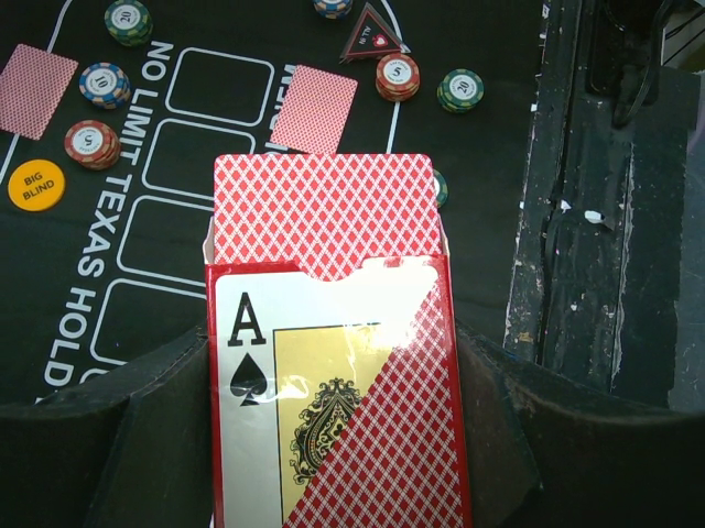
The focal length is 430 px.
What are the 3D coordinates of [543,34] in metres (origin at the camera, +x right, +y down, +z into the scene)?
(0.208, -0.243, 0.445)

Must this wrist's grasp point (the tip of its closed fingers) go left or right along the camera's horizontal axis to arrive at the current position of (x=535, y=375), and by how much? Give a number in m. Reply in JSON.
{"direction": "right", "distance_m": 0.041}

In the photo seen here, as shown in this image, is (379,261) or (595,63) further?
(595,63)

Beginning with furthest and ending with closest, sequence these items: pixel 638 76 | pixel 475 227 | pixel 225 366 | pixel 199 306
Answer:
pixel 638 76 → pixel 475 227 → pixel 199 306 → pixel 225 366

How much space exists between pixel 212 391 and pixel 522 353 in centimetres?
34.5

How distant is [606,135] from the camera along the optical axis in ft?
1.403

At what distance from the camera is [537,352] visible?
0.385 m

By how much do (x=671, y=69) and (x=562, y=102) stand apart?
12.7 cm

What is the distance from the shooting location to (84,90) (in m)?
0.392

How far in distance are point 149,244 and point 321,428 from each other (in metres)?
0.331

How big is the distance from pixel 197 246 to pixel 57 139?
0.171m

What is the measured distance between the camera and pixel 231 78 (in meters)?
0.419

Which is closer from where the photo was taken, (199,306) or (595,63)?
(199,306)

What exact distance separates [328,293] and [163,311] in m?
0.304

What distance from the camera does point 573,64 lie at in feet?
1.444

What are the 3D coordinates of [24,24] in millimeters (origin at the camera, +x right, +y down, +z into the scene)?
(-315, -239, 421)

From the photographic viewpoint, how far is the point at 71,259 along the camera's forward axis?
0.378 meters

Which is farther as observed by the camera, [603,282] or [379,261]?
[603,282]

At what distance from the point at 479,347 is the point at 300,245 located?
5.3 cm

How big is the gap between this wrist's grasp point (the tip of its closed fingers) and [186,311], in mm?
262

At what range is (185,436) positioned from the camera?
35 millimetres

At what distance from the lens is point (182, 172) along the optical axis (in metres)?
0.398

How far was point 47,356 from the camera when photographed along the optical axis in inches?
14.24

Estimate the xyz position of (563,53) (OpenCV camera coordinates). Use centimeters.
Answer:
(22.7, -22.2, 44.2)

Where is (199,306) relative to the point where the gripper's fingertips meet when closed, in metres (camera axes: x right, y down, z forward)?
(-0.124, 0.016, 0.226)

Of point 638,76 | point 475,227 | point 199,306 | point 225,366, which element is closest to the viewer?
point 225,366

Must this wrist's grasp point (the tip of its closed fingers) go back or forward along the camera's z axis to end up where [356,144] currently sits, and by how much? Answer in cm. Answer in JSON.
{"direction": "forward", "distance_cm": 26.2}
